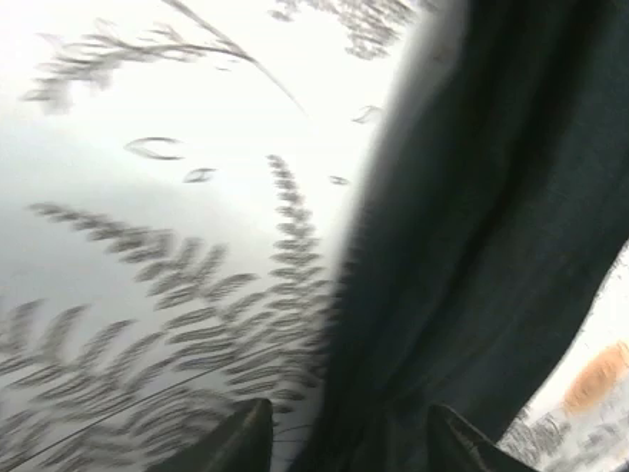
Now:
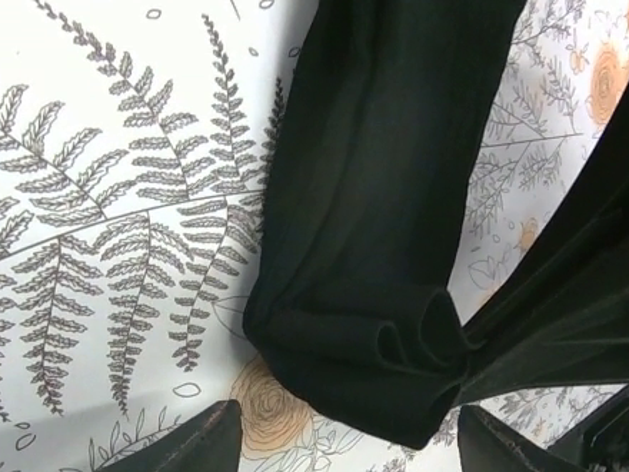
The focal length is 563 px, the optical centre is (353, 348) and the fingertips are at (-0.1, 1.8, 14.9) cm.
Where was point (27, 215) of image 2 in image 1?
[48, 420]
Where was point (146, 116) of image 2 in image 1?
[187, 291]
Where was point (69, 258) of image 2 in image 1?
[96, 443]
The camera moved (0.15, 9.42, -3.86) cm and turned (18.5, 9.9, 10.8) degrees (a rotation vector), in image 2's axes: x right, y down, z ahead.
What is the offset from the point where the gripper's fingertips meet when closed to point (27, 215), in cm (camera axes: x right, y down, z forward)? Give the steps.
Same point in image 1: (48, 420)
Lens distortion: small
Corrected for the turn = (48, 420) rotated by (-18.5, -9.9, -10.8) degrees = (-101, 729)
Disparity in y = 729 - 215 = 514 px
Pixels from centre = 729 - 348 = 381 px
Depth = (focal length × move down - pixels from centre × move ahead) / disparity = (563 × 9.42 - 381 × (-3.86)) / 514 = (5303.46 - (-1470.66)) / 514 = 6774.12 / 514 = 13.2 cm
Right of the camera = (x - centre x) × depth / focal length = (27 - 353) × 13.2 / 563 = -7.6 cm
Down from the camera = (y - centre y) × depth / focal length = (215 - 348) × 13.2 / 563 = -3.1 cm
From the fingertips = (right, down, depth) - fingertips = (-7.6, -3.1, 13.2) - (-0.1, 1.8, 14.9) = (-7.5, -4.9, -1.7) cm
Between the fingers? no
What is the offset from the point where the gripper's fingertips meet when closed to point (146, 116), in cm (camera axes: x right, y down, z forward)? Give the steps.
Same point in image 1: (187, 291)
Lens distortion: small
Corrected for the turn = (187, 291) rotated by (-18.5, -9.9, -10.8) degrees = (77, 523)
Disparity in y = 523 - 116 = 407 px
Pixels from centre = 523 - 348 = 175 px
Depth = (focal length × move down - pixels from centre × move ahead) / disparity = (563 × 9.42 - 175 × (-3.86)) / 407 = (5303.46 - (-675.5)) / 407 = 5978.96 / 407 = 14.7 cm
Right of the camera = (x - centre x) × depth / focal length = (146 - 353) × 14.7 / 563 = -5.4 cm
Down from the camera = (y - centre y) × depth / focal length = (116 - 348) × 14.7 / 563 = -6.1 cm
From the fingertips = (right, down, depth) - fingertips = (-5.4, -6.1, 14.7) - (-0.1, 1.8, 14.9) = (-5.3, -7.9, -0.2) cm
Between the fingers? no
